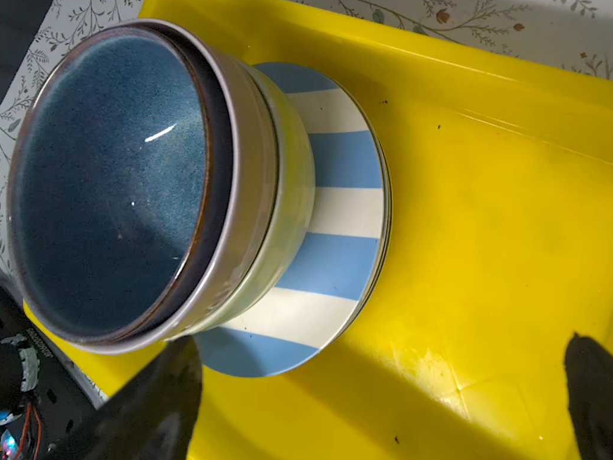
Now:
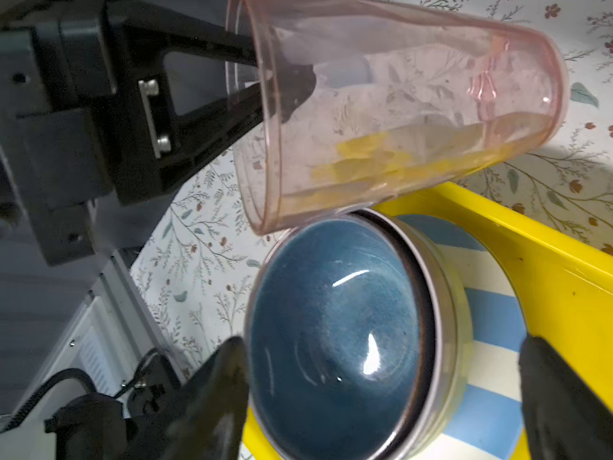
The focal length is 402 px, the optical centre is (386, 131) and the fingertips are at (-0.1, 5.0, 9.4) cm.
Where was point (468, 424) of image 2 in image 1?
[320, 276]
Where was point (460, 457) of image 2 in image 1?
[309, 309]
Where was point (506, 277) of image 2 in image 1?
[358, 112]
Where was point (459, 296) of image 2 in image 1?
[295, 134]
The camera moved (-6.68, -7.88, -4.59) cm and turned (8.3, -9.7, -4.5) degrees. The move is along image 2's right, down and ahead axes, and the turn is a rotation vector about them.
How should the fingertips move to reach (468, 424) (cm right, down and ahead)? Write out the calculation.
Same point in image 1: (320, 276)
Lens distortion: small
With the camera's turn undone = (320, 276) rotated by (-8.3, 9.7, 4.5) degrees = (373, 340)
Disparity in x = 373 − 468 = -95 px
Pixels from centre = 373 − 386 = -13 px
Depth = (focal length × move right − pixels from centre × move ahead) ÷ disparity = (402 × (-6.68) − (-13) × (-4.59)) ÷ (-95) = (-2685.36 − 59.67) ÷ (-95) = -2745.03 ÷ (-95) = 28.9 cm
Right of the camera ≈ 6.0 cm
Down from the camera ≈ 19.8 cm
Offset = (right, down, depth) − fingertips = (6.0, 19.8, 28.9) − (-0.1, 5.0, 9.4) = (6.1, 14.8, 19.5) cm
Between the fingers? no
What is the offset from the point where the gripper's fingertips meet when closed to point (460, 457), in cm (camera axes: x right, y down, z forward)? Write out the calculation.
Same point in image 1: (309, 309)
Lens distortion: small
With the camera's turn undone = (309, 309) rotated by (-8.3, 9.7, 4.5) degrees = (358, 375)
Disparity in x = 358 − 460 = -102 px
Pixels from centre = 358 − 386 = -28 px
Depth = (focal length × move right − pixels from centre × move ahead) ÷ disparity = (402 × (-6.68) − (-28) × (-4.59)) ÷ (-102) = (-2685.36 − 128.52) ÷ (-102) = -2813.88 ÷ (-102) = 27.6 cm
Right of the camera ≈ 5.2 cm
Down from the camera ≈ 21.1 cm
Offset = (right, down, depth) − fingertips = (5.2, 21.1, 27.6) − (-0.1, 5.0, 9.4) = (5.3, 16.1, 18.2) cm
Between the fingers? no
